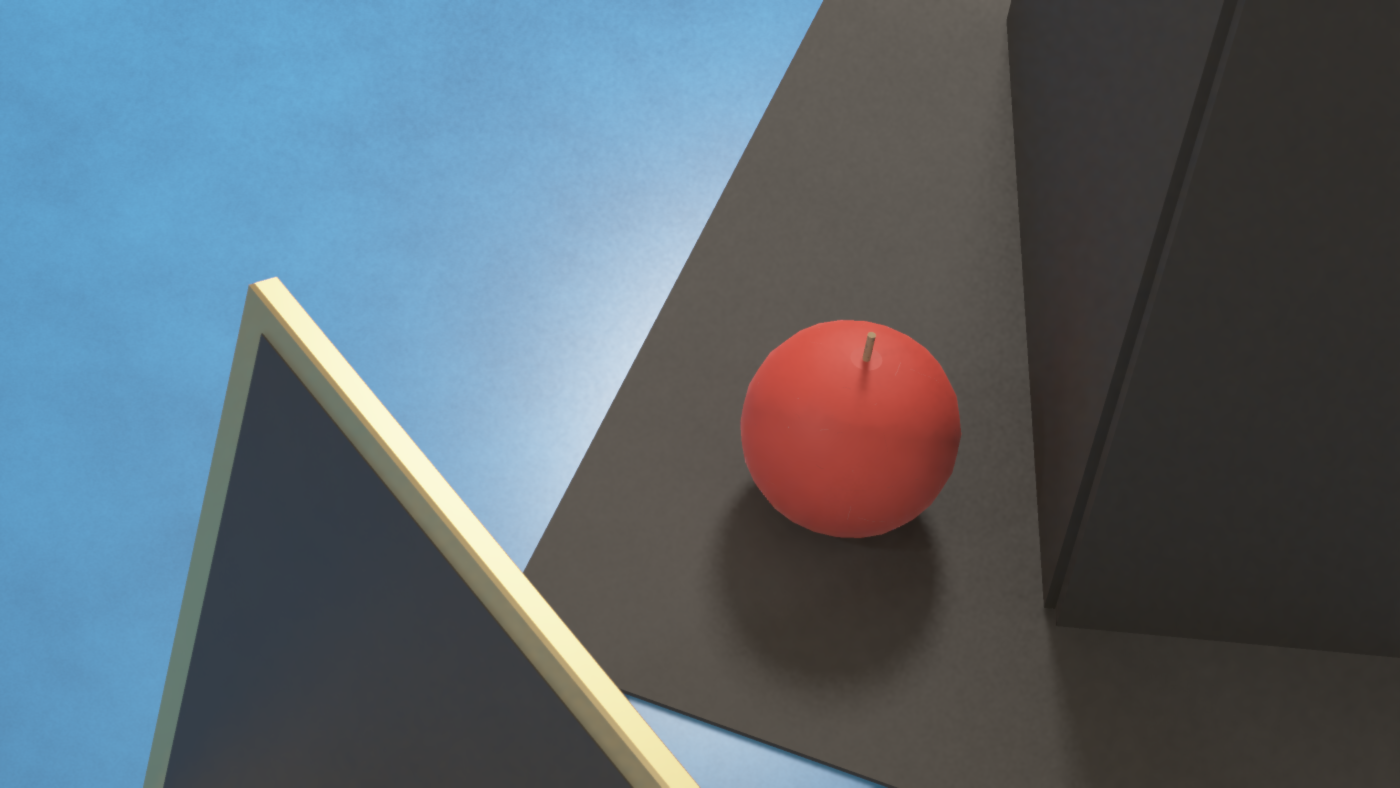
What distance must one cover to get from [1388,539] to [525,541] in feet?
0.84

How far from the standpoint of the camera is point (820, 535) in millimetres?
1134

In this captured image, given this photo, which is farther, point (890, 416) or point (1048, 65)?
point (1048, 65)

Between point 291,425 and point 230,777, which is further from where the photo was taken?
point 230,777

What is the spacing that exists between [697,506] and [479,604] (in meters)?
0.30

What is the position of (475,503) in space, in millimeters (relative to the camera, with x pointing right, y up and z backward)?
(-68, -33, -1128)

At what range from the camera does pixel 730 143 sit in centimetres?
125.3

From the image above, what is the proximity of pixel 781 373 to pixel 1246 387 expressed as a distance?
143 mm

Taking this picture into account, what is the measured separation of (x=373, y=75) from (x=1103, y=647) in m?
0.33

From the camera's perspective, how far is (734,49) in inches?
50.63

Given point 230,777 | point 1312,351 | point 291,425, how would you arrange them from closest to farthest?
point 291,425
point 230,777
point 1312,351

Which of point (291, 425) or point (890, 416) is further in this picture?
point (890, 416)

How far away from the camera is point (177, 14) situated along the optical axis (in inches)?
49.71

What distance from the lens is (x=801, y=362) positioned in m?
1.10

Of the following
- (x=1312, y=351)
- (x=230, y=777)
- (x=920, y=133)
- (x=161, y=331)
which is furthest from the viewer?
(x=920, y=133)

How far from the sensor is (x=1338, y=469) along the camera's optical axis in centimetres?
106.8

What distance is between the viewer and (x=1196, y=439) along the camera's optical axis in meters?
1.06

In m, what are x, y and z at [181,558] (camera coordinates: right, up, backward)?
(-0.153, -0.049, -1.098)

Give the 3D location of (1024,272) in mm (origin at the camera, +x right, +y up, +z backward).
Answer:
(107, 40, -1221)

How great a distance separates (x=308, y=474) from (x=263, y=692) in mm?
75

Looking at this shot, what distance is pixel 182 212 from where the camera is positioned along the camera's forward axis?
47.16 inches

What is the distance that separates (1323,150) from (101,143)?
0.43m

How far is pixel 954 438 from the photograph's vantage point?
1111 millimetres
